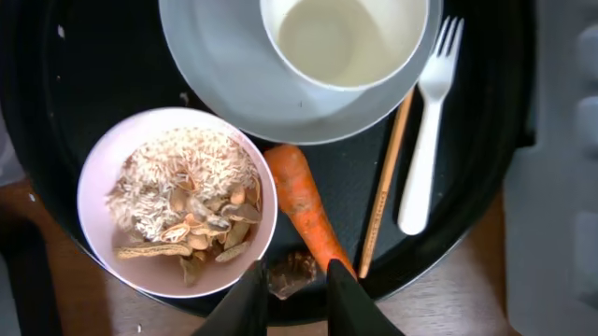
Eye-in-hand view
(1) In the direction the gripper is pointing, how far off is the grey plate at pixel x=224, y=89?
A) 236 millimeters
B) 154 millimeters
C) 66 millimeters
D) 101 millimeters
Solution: B
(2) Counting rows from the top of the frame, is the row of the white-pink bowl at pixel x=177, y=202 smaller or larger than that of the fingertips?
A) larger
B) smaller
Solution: B
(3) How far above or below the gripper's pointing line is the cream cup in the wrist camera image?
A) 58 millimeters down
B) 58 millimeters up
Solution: B
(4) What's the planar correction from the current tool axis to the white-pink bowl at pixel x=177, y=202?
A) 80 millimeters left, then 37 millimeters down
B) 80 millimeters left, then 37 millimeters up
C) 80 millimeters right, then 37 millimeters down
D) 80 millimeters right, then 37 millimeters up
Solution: A
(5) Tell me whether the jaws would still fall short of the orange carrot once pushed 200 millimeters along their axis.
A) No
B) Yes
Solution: A
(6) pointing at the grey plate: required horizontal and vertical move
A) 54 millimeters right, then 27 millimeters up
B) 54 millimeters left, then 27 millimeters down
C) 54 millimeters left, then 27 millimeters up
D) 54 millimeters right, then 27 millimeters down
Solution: C
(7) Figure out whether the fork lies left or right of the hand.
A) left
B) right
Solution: B
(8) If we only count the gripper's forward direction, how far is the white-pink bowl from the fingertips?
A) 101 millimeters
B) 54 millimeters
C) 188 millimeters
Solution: A
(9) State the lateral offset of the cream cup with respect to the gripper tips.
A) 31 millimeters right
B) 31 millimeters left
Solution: A
